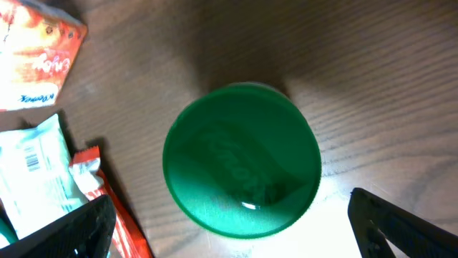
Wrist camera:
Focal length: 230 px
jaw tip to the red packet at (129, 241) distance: 14.9 cm
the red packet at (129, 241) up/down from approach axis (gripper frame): 10.2 cm down
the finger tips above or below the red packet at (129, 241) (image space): above
